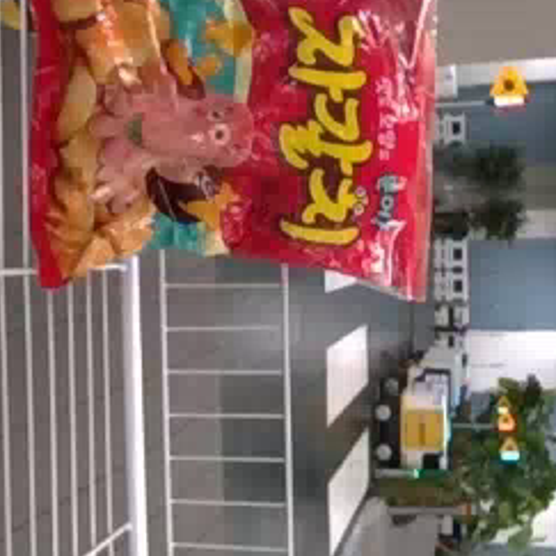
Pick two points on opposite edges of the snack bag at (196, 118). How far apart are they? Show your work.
Physical size ≈ 21.5 cm
Endpoints: (32, 114), (430, 126)
Size in pixels = √((430 − 32)² + (126 − 114)²) = 398 px
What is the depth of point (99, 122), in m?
0.43
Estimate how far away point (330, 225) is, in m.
0.47
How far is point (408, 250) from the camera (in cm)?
50.0
